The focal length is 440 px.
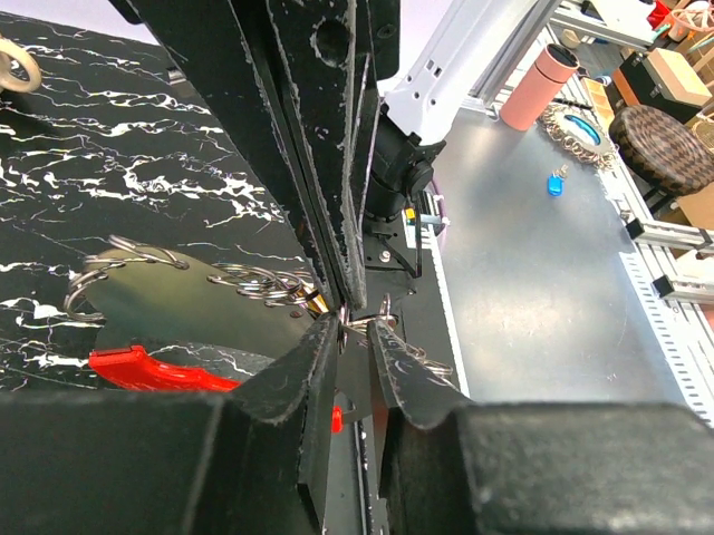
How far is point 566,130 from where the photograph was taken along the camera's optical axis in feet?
2.690

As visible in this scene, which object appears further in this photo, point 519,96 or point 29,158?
point 519,96

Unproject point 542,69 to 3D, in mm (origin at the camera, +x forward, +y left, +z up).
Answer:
(705, -301, 331)

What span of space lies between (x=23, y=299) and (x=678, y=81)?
2668mm

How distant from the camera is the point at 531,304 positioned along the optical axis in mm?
584

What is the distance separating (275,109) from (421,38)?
2.368 ft

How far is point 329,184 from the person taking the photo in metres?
0.114

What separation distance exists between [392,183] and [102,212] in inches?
12.37

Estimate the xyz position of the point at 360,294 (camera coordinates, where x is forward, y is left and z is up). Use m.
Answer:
(0.137, -0.001, -0.007)

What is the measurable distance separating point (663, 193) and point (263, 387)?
1.496 meters

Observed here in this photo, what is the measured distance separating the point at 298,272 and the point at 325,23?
0.416 meters

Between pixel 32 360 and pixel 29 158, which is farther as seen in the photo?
pixel 29 158

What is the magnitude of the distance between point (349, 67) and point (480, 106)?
776 millimetres

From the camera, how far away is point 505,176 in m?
0.711

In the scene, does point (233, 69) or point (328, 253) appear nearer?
point (233, 69)

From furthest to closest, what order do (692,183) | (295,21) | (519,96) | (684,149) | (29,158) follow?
(684,149) > (692,183) > (519,96) > (29,158) > (295,21)

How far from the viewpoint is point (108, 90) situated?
55.0cm

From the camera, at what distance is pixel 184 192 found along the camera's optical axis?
0.507m

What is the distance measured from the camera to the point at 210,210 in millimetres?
506

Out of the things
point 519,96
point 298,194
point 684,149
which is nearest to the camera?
point 298,194

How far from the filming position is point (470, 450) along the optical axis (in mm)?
35

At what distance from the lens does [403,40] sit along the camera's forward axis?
2.382ft

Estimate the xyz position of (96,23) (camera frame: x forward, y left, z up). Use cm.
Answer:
(60.3, 36.7, 34.7)
